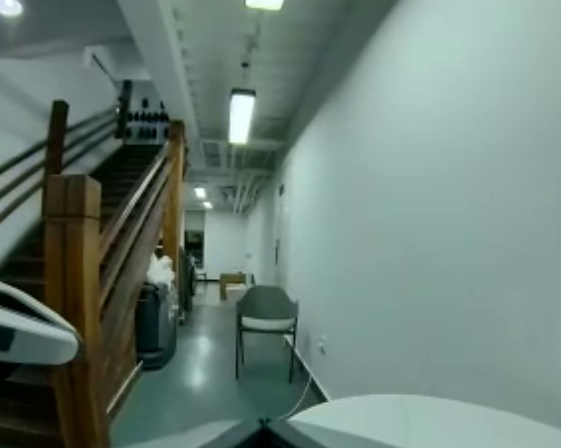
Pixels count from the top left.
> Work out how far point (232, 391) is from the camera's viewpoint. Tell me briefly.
Roughly 1.80 m from the viewpoint.
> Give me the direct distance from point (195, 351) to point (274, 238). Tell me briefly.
About 1.65 m apart.
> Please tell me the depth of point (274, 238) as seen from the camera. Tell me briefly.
About 3.62 m from the camera.
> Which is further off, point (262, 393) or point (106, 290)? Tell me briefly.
That would be point (262, 393).
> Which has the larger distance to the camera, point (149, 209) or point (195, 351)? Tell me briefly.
Point (195, 351) lies farther out.
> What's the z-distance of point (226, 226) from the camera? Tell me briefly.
It's 4.47 m away.
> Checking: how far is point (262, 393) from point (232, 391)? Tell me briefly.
The distance is about 0.20 m.
